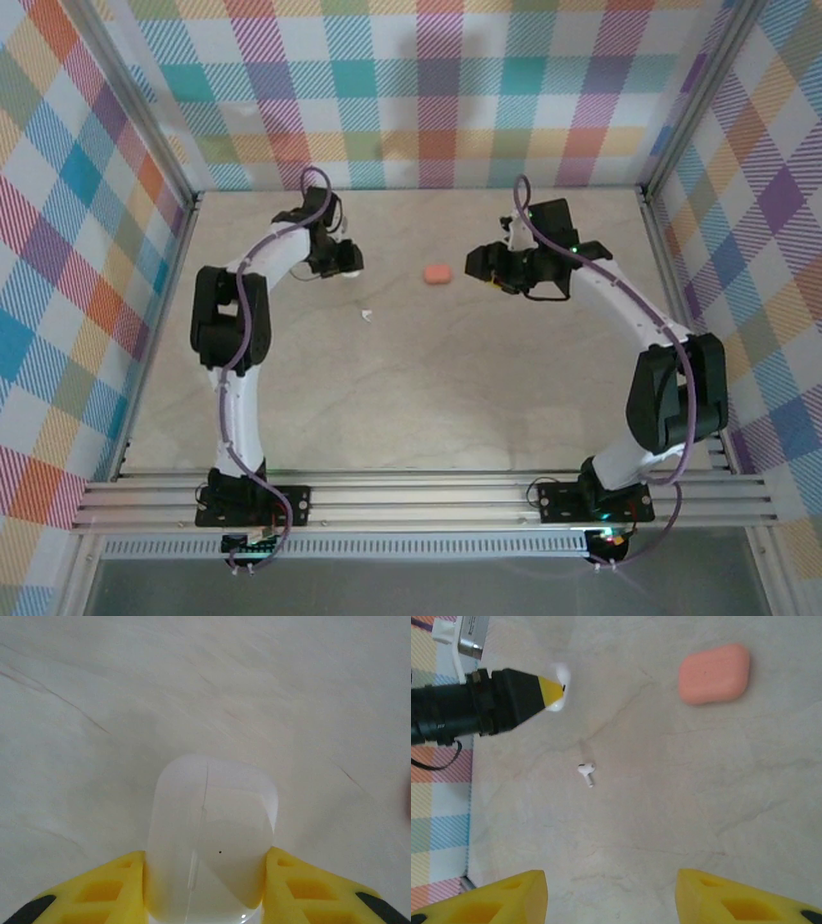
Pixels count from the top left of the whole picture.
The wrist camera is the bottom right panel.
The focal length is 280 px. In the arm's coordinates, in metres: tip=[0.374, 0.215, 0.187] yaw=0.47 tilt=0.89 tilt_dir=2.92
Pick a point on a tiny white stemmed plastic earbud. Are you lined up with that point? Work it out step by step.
Tiny white stemmed plastic earbud: at (587, 773)
Going straight down, the gripper lands at: (761, 831)
Offset right in the image ~ -0.202 m
Offset up in the image ~ 0.059 m
Image right, in the arm's axes = (cos(yaw), sin(yaw)) = (cos(0.47), sin(0.47)) = (0.892, 0.453)
Image up, in the arm's axes = (-sin(yaw), cos(yaw)) = (-0.453, 0.892)
Move = offset right * image right + offset up * image up = -0.202 * (0.892, 0.453) + 0.059 * (-0.453, 0.892) = (-0.207, -0.039) m
New position = tip + move = (0.374, 0.215) + (-0.207, -0.039) = (0.167, 0.176) m
Distance to move = sqrt((-0.207)**2 + (-0.039)**2) = 0.211 m
Lined up (within 0.02 m)? 0.211 >= 0.02, so no
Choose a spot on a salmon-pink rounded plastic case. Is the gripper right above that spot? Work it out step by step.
Salmon-pink rounded plastic case: at (714, 673)
Going straight down, the gripper lands at: (761, 831)
Offset right in the image ~ -0.024 m
Offset up in the image ~ 0.130 m
Image right, in the arm's axes = (cos(yaw), sin(yaw)) = (cos(0.47), sin(0.47)) = (0.892, 0.453)
Image up, in the arm's axes = (-sin(yaw), cos(yaw)) = (-0.453, 0.892)
Move = offset right * image right + offset up * image up = -0.024 * (0.892, 0.453) + 0.130 * (-0.453, 0.892) = (-0.080, 0.105) m
New position = tip + move = (0.374, 0.215) + (-0.080, 0.105) = (0.294, 0.320) m
Distance to move = sqrt((-0.080)**2 + 0.105**2) = 0.132 m
Lined up (within 0.02 m)? 0.132 >= 0.02, so no
